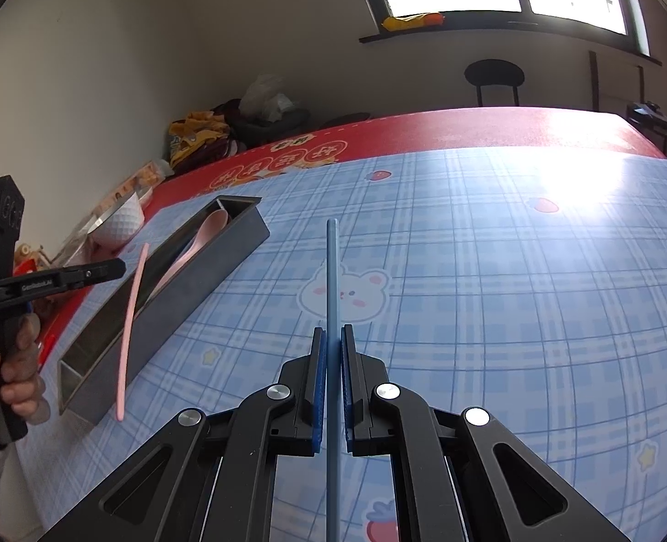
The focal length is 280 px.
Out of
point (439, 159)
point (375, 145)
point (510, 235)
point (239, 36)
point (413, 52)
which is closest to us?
point (510, 235)

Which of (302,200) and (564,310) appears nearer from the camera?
(564,310)

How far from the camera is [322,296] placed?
200mm

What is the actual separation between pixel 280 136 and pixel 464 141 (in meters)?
0.889

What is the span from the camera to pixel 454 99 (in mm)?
945

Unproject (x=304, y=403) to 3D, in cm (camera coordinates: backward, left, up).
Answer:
(-7.4, 0.8, -3.8)

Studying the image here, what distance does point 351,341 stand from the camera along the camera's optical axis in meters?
0.105

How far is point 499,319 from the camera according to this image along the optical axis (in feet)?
0.461

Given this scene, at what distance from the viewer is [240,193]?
0.410 m

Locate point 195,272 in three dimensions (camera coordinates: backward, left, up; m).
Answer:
(-0.226, 0.120, -0.001)

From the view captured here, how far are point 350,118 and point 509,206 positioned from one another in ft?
3.434

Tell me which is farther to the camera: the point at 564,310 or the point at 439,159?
the point at 439,159

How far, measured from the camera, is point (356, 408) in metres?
0.074

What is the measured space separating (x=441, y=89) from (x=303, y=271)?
44.71 inches

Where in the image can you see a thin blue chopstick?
(332, 267)

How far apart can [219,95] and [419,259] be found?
1.481 metres

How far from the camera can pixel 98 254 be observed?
18.94 inches

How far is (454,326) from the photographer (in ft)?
0.489
